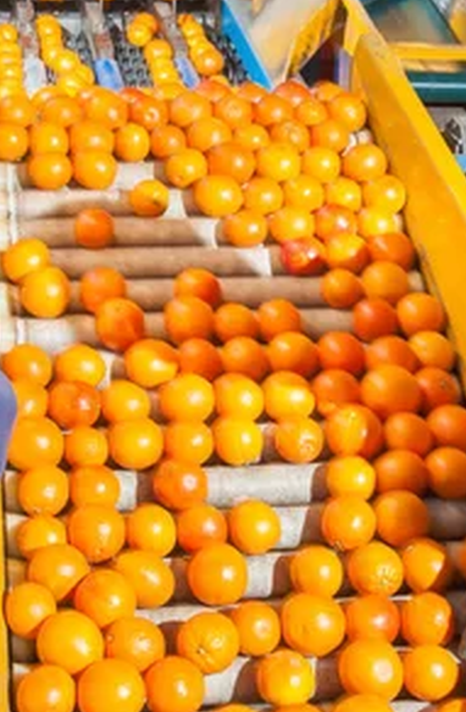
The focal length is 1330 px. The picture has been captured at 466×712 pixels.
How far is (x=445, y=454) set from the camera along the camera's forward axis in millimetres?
2612

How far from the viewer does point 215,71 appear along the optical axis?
5.69m

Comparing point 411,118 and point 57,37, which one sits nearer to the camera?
point 411,118

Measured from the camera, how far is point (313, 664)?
2.35 meters

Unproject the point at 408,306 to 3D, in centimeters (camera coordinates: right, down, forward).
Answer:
(38, -11, 294)

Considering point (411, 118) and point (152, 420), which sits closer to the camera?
point (152, 420)

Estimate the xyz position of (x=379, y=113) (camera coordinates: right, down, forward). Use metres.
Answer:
(0.38, -0.63, 3.45)

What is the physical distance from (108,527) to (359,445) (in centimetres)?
54

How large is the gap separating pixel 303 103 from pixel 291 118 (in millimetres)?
55

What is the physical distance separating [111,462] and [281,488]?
34 cm

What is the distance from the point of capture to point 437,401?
278 cm

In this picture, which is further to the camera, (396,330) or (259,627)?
(396,330)

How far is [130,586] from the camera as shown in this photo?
7.76 ft

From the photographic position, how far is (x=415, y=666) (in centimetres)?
229

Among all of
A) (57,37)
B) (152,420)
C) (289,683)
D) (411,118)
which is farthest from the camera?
(57,37)

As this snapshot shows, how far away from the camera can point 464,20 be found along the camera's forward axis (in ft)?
17.0

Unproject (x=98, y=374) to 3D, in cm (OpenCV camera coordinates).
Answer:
(-28, 4, 274)

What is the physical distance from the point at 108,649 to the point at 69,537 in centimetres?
25

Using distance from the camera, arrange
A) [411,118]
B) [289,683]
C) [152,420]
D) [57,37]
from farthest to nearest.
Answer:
[57,37] → [411,118] → [152,420] → [289,683]

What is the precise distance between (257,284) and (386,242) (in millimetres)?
326

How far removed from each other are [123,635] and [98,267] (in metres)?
1.02

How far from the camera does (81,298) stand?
294 centimetres

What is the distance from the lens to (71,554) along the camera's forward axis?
238 cm
